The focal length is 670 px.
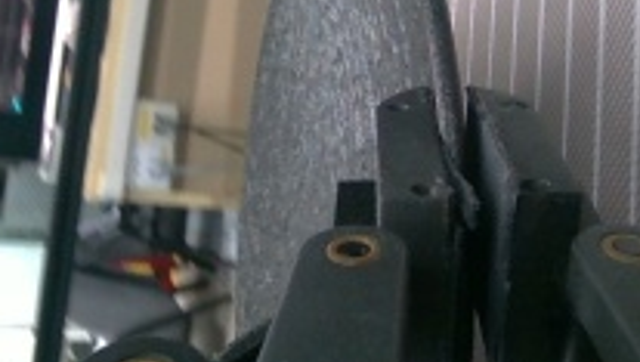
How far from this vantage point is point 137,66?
1.40 metres

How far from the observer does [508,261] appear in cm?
8.2

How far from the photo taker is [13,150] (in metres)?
1.22

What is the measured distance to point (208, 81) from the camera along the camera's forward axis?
147.5 centimetres

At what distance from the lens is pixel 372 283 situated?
7.1cm

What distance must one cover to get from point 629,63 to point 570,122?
0.03 meters

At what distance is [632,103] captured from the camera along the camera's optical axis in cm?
16.5

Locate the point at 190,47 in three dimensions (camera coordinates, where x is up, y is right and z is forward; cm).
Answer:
(28.5, -27.3, 144.4)

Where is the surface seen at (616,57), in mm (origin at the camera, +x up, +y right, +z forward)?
(33, 80, 172)

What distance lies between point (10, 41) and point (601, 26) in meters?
1.28

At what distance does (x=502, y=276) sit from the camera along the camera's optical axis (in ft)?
0.28

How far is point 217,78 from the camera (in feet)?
4.86

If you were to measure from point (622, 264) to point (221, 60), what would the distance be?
56.86 inches

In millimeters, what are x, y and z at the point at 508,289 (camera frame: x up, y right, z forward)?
(-13, 24, 83)

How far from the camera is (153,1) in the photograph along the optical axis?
1.40m

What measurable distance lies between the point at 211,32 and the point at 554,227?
4.685ft
